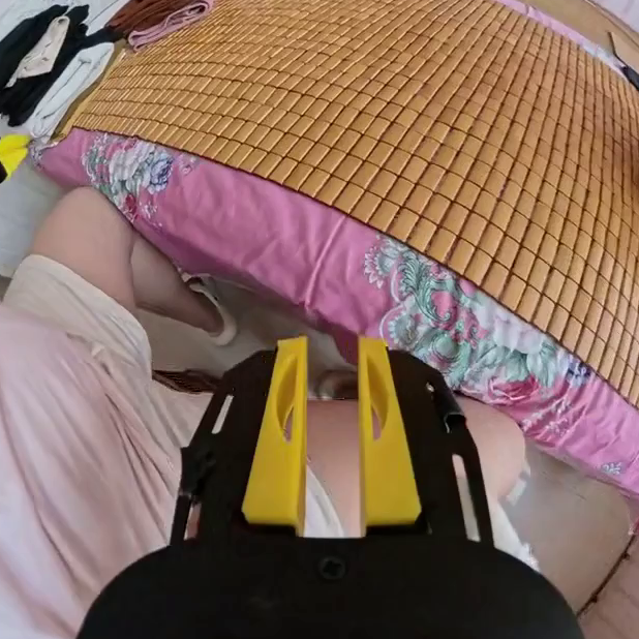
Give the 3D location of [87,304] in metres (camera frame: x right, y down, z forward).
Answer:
(-0.279, -0.023, 0.286)

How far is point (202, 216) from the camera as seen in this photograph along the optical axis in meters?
0.363

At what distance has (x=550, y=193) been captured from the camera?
28.6 centimetres

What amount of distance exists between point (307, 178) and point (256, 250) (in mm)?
108

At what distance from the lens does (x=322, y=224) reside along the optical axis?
32.2cm

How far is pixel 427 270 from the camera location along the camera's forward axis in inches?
11.71

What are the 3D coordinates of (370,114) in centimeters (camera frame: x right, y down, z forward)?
(6.6, -28.3, 34.0)

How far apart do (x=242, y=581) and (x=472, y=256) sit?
1.089ft

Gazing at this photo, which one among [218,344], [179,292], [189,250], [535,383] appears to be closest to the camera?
[535,383]

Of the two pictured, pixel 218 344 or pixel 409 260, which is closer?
pixel 409 260

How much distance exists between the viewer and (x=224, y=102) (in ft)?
1.243

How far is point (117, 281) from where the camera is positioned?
13.82 inches

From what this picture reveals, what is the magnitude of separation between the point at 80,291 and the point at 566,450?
2.135ft

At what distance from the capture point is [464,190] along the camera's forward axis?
0.988 ft

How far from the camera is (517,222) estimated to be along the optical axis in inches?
11.30

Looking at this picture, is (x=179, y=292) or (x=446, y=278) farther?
(x=179, y=292)

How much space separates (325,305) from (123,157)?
0.448 meters

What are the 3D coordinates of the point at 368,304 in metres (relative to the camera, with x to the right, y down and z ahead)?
(0.053, -0.017, 0.313)

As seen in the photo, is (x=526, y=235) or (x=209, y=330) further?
(x=209, y=330)

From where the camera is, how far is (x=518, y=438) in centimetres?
27.1

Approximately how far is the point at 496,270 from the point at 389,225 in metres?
0.130

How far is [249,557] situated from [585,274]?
420mm

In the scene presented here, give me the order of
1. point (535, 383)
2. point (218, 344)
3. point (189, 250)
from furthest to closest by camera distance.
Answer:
point (218, 344)
point (189, 250)
point (535, 383)
